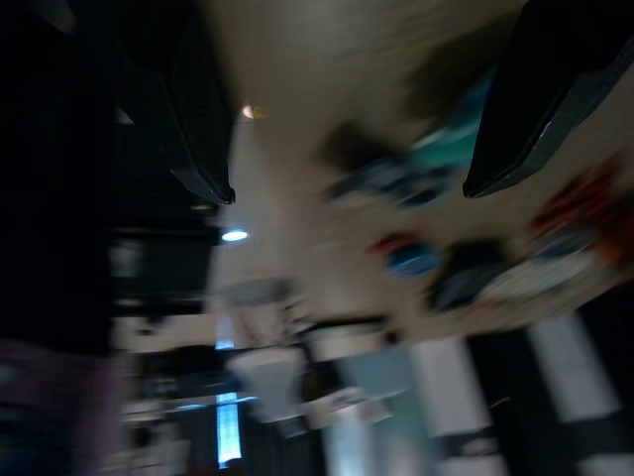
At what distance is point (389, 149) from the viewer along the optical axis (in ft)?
1.034

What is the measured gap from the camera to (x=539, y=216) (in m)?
0.485

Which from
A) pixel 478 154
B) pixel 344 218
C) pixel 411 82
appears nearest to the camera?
pixel 478 154

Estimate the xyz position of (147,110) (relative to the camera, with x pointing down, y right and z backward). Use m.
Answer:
(-0.024, -0.029, -0.068)

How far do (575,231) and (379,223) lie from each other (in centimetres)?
30.4

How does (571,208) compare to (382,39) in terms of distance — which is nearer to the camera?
(382,39)

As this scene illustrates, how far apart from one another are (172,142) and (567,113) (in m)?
0.073

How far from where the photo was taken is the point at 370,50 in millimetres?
230

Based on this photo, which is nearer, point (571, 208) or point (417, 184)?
point (417, 184)

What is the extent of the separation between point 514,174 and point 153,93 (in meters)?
0.075

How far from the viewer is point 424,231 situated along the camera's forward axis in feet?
1.551

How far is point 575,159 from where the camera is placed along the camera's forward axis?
379 millimetres

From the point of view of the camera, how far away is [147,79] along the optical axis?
6.3 centimetres

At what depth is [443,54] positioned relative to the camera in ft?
0.794

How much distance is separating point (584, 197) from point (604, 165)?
65 mm

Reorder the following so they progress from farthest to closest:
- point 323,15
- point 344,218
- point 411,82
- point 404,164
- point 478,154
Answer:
point 344,218, point 404,164, point 411,82, point 323,15, point 478,154

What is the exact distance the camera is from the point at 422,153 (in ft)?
0.928

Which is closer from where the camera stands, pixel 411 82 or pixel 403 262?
pixel 411 82

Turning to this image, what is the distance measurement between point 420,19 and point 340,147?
0.106m

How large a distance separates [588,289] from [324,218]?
74.1 cm

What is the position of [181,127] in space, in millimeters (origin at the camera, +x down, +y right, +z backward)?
(-22, -24, -71)

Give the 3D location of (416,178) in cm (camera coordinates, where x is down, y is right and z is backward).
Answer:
(-5.9, 8.8, -33.7)

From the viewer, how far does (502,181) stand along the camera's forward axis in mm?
90
